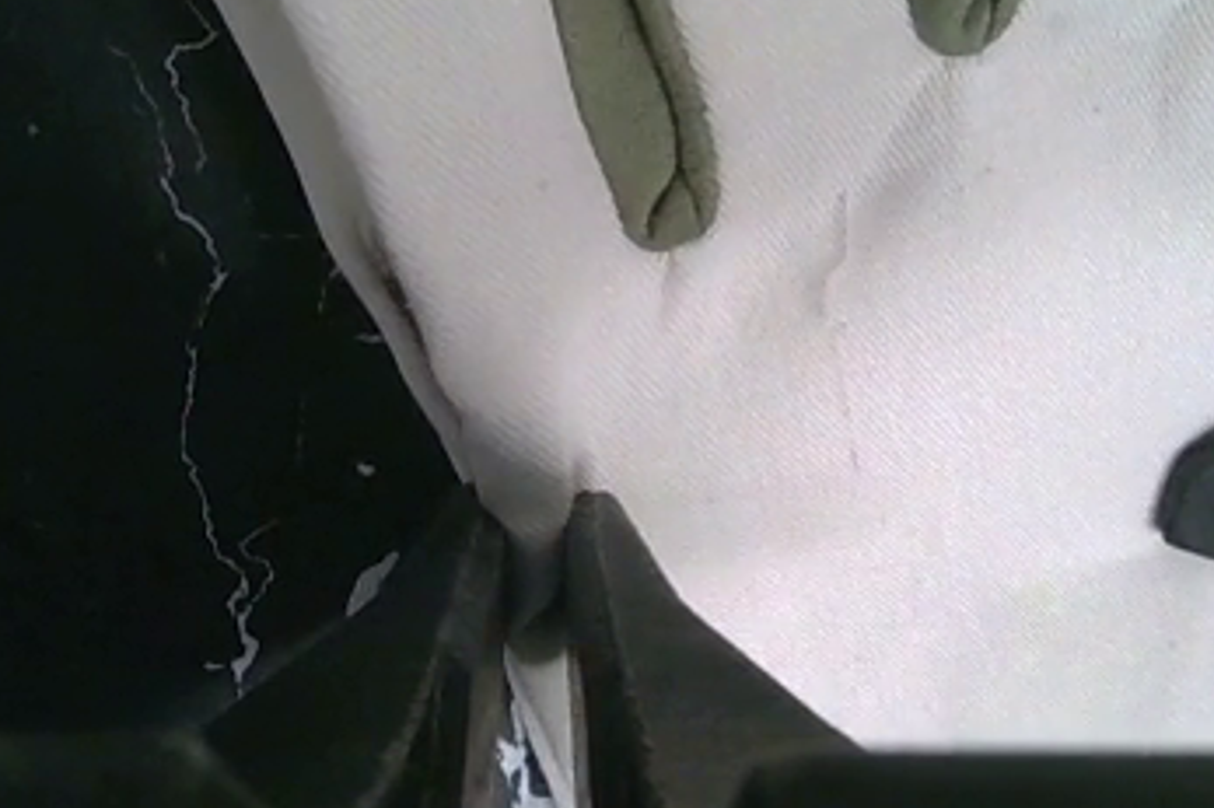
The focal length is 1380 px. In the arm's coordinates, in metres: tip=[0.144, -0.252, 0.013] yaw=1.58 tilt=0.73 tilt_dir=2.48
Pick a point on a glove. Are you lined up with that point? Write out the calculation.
Glove: at (904, 5)
Going straight down, the gripper lands at: (533, 519)
Offset right in the picture ≈ 0.033 m
Offset up in the picture ≈ 0.054 m
Picture right, in the arm's axes = (cos(yaw), sin(yaw)) = (cos(1.58), sin(1.58)) = (-0.009, 1.000)
Picture up, in the arm's axes = (-sin(yaw), cos(yaw)) = (-1.000, -0.009)
Move = offset right × picture right + offset up × picture up = 0.033 × (-0.009, 1.000) + 0.054 × (-1.000, -0.009) = (-0.054, 0.033) m
Goal = tip + move = (0.144, -0.252) + (-0.054, 0.033) = (0.090, -0.219) m
Distance to move = √((-0.054)² + 0.033²) = 0.063 m
Lined up (within 0.02 m)? 0.063 ≥ 0.02, so no
